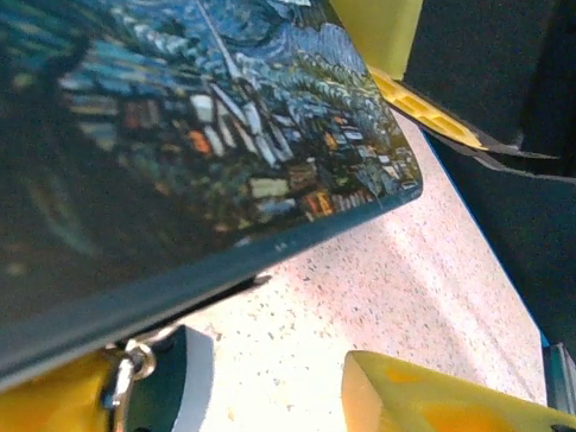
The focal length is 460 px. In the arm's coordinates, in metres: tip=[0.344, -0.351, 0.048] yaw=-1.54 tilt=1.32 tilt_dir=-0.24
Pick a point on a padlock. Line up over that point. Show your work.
Padlock: at (156, 389)
Going straight down, the gripper lands at: (132, 413)
Gap right in the picture ≈ -0.018 m, ignoring height (the point only appears right of the landing spot because of the viewpoint)
Gap up in the picture ≈ -0.007 m, ignoring height (the point only appears above the landing spot because of the viewpoint)
Picture right, in the arm's axes = (cos(yaw), sin(yaw)) = (cos(-1.54), sin(-1.54)) = (0.031, -1.000)
Picture up, in the arm's axes = (-sin(yaw), cos(yaw)) = (1.000, 0.031)
Move = gap right × picture right + gap up × picture up = -0.018 × (0.031, -1.000) + (-0.007) × (1.000, 0.031) = (-0.008, 0.018) m
Target = tip + move = (0.344, -0.351) + (-0.008, 0.018) = (0.336, -0.333) m
Length of the move = √((-0.008)² + 0.018²) = 0.01970 m
Lined up to begin with (within 0.02 m)? 0.01970 < 0.02, so yes
